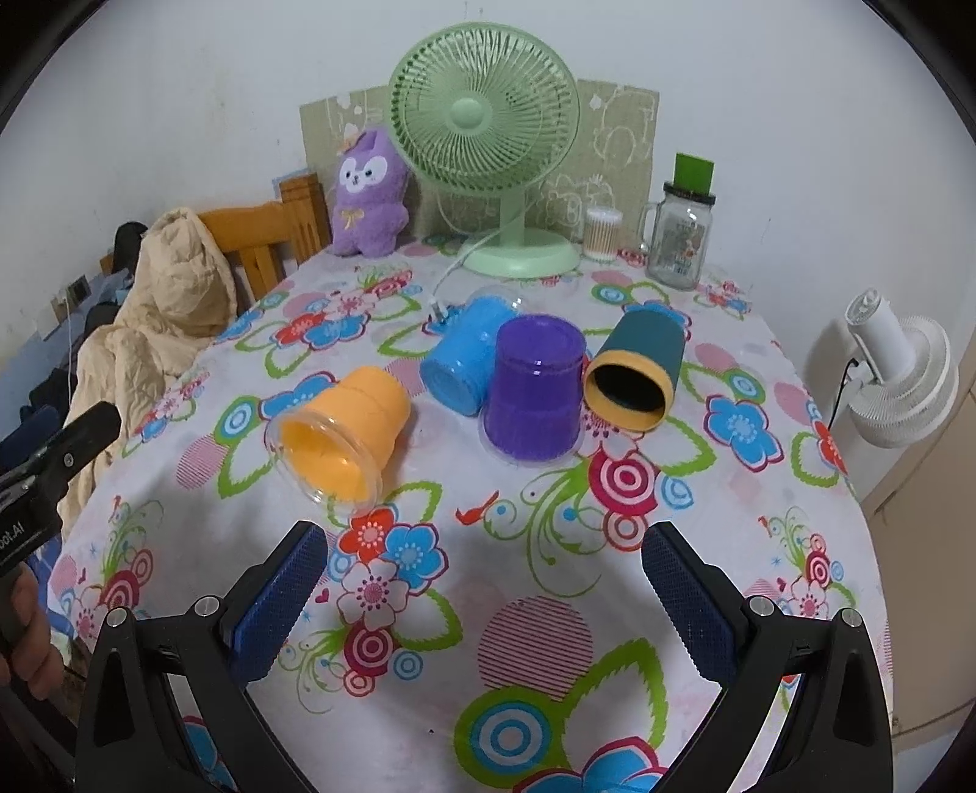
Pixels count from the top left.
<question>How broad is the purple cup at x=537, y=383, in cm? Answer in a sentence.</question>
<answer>The purple cup at x=537, y=383 is roughly 5.5 centimetres across.</answer>
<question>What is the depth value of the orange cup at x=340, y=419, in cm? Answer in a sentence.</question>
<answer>From the viewpoint of this photo, the orange cup at x=340, y=419 is 18.9 centimetres away.</answer>
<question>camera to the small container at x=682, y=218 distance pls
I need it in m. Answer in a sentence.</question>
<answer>Measured from the camera, the small container at x=682, y=218 is 0.378 metres away.</answer>
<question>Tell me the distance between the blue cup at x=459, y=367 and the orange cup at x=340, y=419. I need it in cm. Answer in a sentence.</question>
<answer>The distance separating the blue cup at x=459, y=367 and the orange cup at x=340, y=419 is roughly 8.9 centimetres.</answer>
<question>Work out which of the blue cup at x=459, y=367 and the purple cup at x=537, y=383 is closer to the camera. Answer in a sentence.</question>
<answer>Between the blue cup at x=459, y=367 and the purple cup at x=537, y=383, the lens is nearest to the purple cup.</answer>
